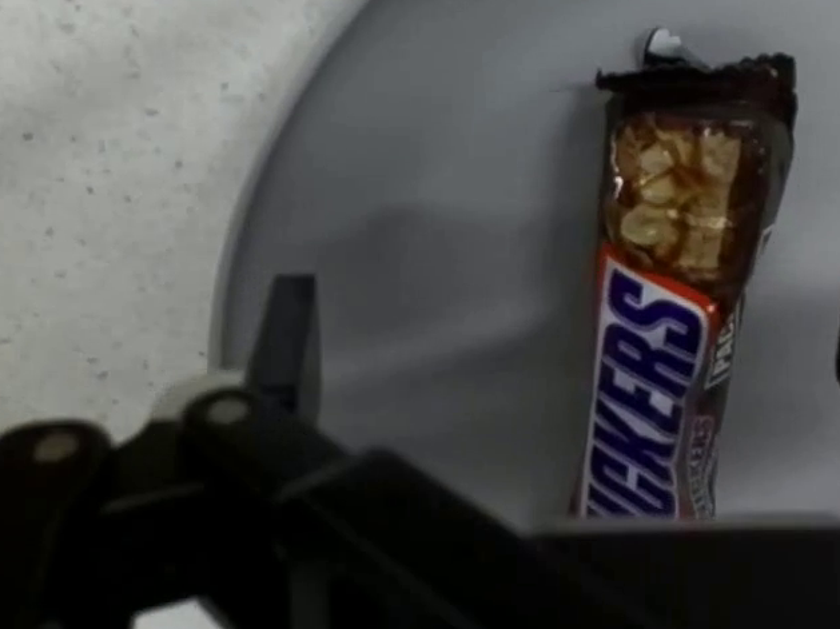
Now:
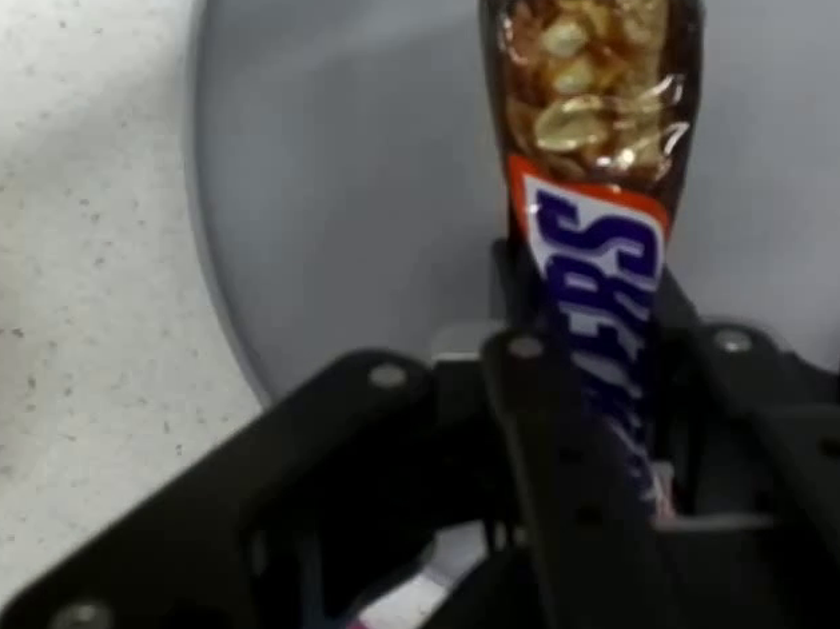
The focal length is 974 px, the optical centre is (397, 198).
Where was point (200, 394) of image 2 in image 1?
hidden
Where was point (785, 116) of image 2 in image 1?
[805, 339]
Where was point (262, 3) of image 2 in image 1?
[305, 200]
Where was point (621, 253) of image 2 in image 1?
moved
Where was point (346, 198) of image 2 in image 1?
[367, 383]
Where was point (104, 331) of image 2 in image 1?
hidden
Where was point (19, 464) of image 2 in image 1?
out of view
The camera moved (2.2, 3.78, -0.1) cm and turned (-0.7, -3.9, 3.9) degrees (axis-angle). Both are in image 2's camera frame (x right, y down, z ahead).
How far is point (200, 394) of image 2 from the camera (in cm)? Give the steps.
In image 1: hidden, so can't triangulate
Depth: about 24.8 cm
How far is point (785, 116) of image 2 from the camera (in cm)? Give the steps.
In image 1: (805, 339)
Lens distortion: small
Without the rotation = (805, 339) rotated by (0.7, 3.9, -3.9) degrees = (893, 300)
Shift in y = 300 - 116 = 184 px
Pixels from centre = 300 - 198 = 102 px
Depth = (focal length * move down - pixels from centre * move ahead) / shift = (974 * 3.78 - 102 * (-0.1)) / 184 = (3681.72 - (-10.2)) / 184 = 3691.92 / 184 = 20.1 cm
